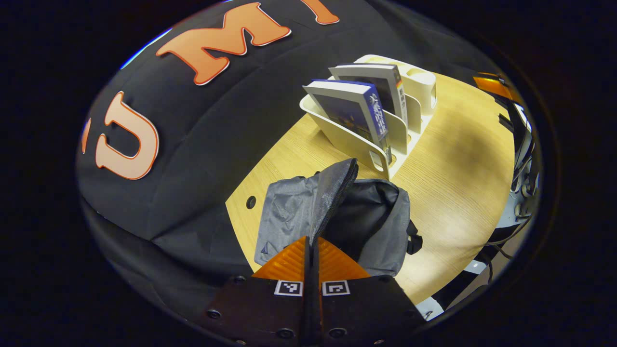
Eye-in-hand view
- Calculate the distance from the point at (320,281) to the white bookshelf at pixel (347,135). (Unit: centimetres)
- ~29.0 cm
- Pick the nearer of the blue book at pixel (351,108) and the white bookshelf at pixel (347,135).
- The blue book
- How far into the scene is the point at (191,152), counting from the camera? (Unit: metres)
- ~0.404 m
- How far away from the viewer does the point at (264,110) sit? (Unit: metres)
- ~0.491 m
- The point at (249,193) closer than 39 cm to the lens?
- Nope
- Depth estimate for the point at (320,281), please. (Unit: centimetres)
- ~7.2 cm
